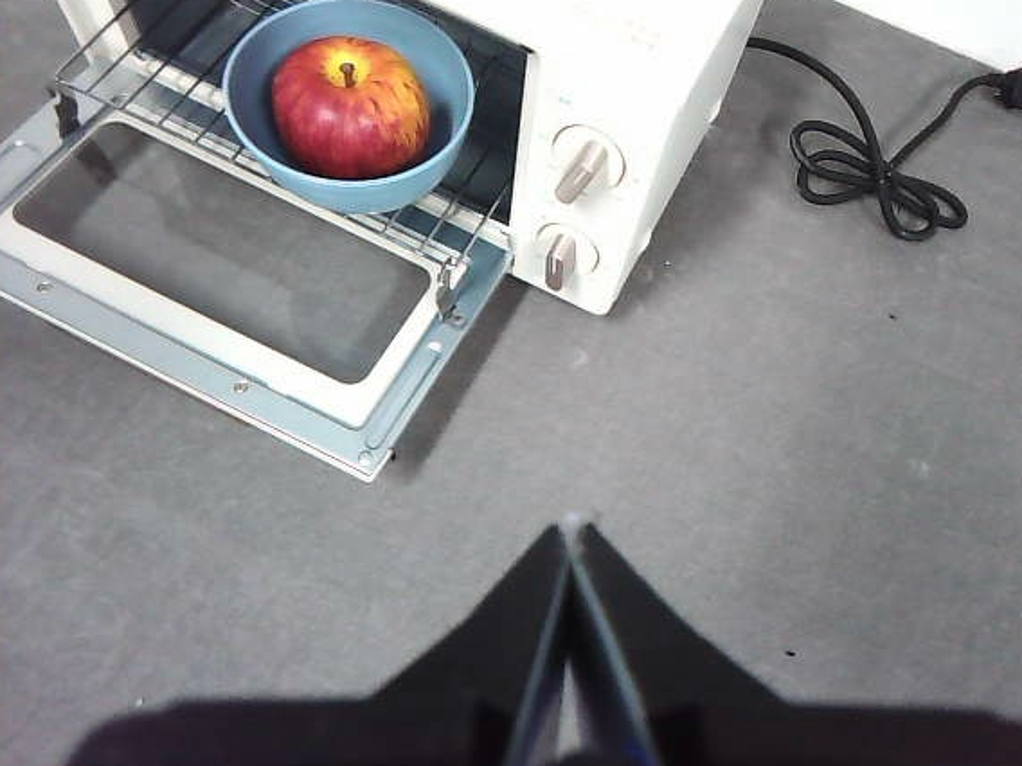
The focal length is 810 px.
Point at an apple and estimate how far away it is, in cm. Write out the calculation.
Location: (349, 101)
Edges: (272, 107), (429, 107)
Apparent size = 429 - 272 = 157 px
True size ~ 7.5 cm
Depth = focal length * true size / apparent size = 810 * 7.5 / 157 = 38.7 cm
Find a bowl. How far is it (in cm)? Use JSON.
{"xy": [429, 49], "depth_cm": 41.5}
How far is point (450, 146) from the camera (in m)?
0.39
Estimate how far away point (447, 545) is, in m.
0.45
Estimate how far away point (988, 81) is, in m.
0.66
